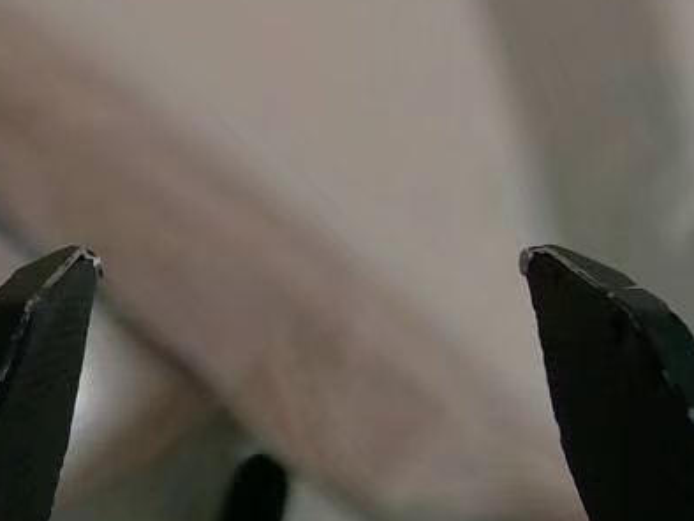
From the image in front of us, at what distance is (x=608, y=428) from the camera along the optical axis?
9.0cm

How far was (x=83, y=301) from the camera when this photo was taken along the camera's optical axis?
103 mm

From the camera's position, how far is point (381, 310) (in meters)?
0.330

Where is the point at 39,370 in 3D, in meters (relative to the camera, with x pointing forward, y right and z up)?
(0.083, -0.037, -0.013)

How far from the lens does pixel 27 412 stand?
3.11 inches

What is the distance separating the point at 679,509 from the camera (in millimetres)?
77

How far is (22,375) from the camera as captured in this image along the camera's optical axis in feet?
0.250

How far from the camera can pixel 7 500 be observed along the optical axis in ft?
0.244

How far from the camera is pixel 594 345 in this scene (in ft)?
0.310

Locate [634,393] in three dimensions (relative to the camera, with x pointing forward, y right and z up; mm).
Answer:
(85, 32, -15)

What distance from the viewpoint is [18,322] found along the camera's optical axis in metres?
0.079

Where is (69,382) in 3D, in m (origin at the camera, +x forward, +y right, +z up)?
(0.098, -0.039, -0.017)
